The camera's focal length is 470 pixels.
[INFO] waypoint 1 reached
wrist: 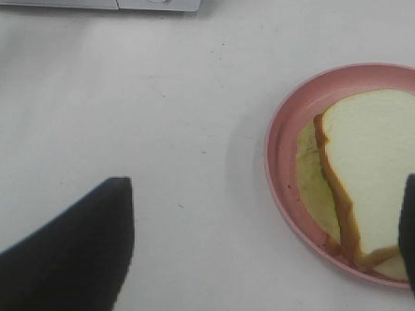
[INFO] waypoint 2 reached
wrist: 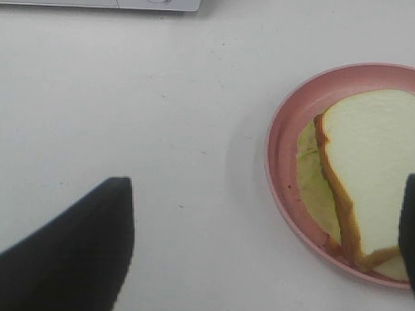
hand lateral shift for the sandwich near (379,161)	right by 8.9 centimetres
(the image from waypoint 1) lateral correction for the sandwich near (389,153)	right
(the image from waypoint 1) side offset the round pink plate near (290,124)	right by 2.7 centimetres
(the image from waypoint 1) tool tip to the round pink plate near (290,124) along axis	28.1 centimetres
